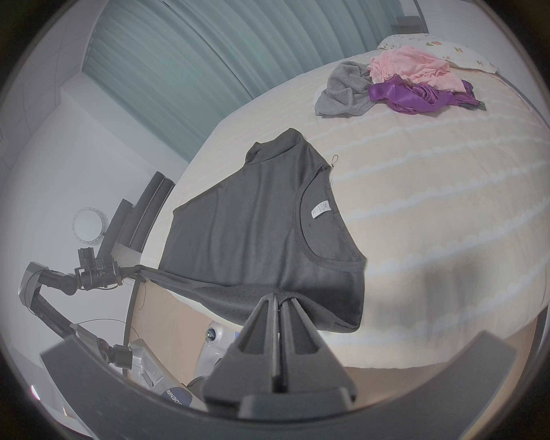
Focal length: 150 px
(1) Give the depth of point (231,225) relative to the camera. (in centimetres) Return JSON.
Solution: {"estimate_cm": 32.2}
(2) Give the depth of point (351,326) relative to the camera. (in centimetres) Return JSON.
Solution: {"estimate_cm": 12.1}
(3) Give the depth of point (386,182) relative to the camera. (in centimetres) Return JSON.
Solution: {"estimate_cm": 18.7}
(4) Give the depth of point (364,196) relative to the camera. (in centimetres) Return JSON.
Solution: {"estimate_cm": 19.8}
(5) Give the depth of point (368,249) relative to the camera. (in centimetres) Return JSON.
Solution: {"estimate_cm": 16.5}
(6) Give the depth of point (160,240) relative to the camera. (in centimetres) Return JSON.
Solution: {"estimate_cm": 56.3}
